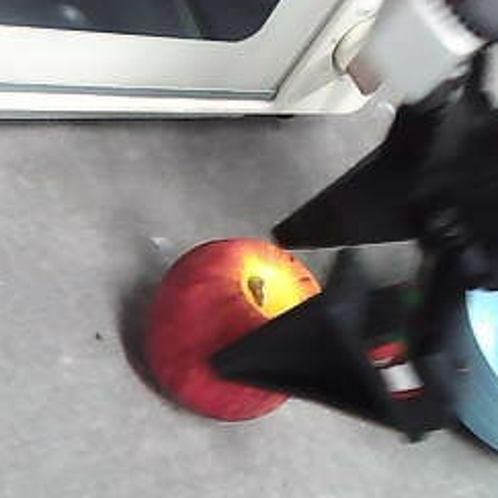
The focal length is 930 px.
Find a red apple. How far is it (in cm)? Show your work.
Pixel: (228, 285)
Edge pixels: (200, 412), (252, 241)
Span in pixels = √((252 - 200)² + (412 - 241)²) = 179 px
Real span ≈ 7.3 cm
Depth = focal length · real span / span in pixels = 930 · 7.3 / 179 = 37.9 cm
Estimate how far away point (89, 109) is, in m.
0.431
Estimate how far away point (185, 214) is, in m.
0.465
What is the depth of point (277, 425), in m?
0.425
